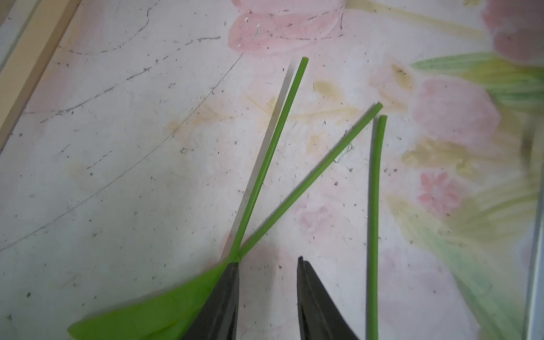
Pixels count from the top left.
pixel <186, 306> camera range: 12 centimetres.
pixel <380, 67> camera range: 15 centimetres.
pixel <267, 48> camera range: 15 centimetres.
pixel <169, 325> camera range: 11 centimetres.
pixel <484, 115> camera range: 14 centimetres.
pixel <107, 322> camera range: 12 centimetres.
